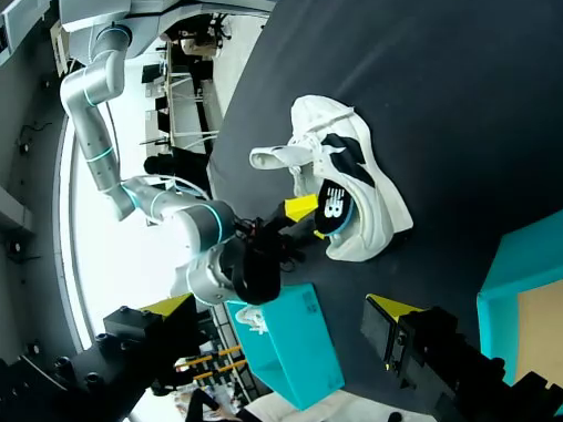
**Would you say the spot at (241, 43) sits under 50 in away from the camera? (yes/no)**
No

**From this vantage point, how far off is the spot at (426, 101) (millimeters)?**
Looks like 231 mm.

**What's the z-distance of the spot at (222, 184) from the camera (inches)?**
It's about 39.7 in away.

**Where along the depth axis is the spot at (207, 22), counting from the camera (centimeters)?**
Roughly 242.8 cm.

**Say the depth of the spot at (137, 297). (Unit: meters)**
2.599 m from the camera.

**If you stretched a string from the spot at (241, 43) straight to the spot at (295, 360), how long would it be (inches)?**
Roughly 119.8 in in a straight line.

